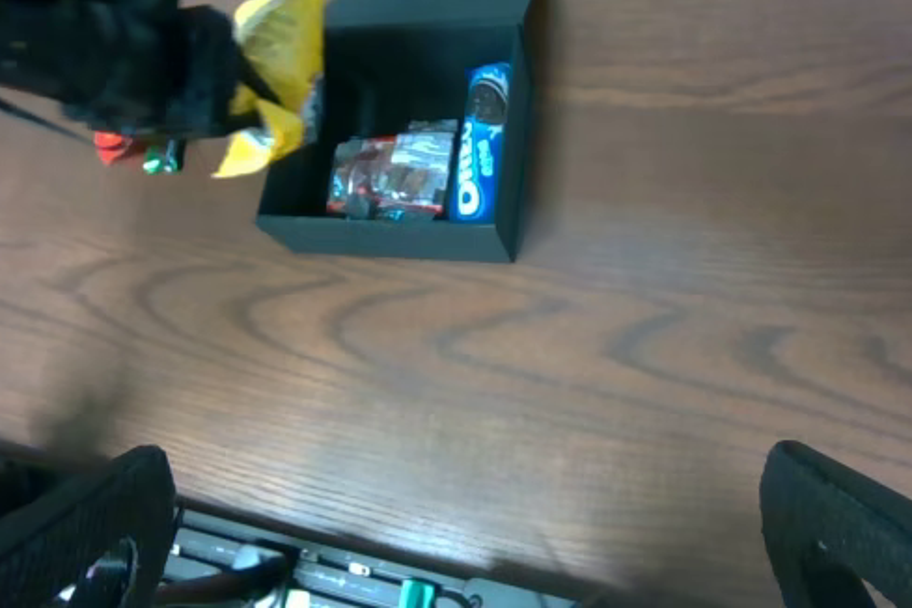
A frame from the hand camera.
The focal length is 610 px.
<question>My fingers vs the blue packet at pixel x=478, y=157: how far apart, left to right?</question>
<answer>right by 0.013 meters</answer>
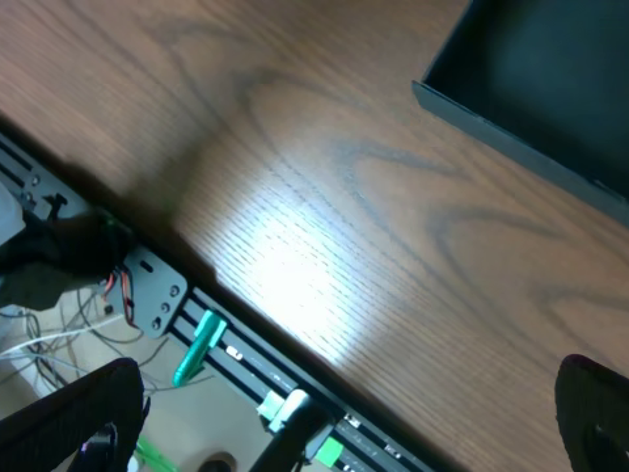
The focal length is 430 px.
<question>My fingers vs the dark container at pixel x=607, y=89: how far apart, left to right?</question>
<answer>right by 0.188 meters</answer>
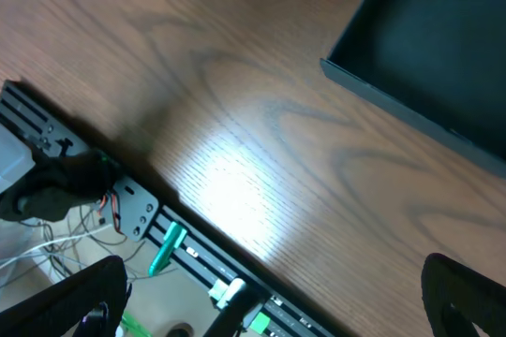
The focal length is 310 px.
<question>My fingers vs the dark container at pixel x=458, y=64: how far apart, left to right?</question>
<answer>right by 0.188 meters</answer>
